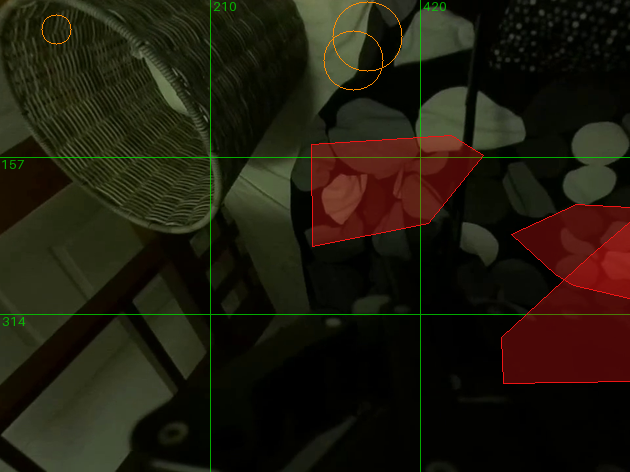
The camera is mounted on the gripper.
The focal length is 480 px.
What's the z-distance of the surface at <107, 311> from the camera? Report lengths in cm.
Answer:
85 cm
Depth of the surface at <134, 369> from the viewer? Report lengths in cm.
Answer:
169 cm
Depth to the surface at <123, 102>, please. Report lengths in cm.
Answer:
64 cm
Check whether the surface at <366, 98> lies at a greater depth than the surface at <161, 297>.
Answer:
no
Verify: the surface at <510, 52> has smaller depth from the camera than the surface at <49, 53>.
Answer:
yes
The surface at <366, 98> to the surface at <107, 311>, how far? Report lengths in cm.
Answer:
60 cm
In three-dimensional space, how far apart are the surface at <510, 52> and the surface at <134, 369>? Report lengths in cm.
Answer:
165 cm
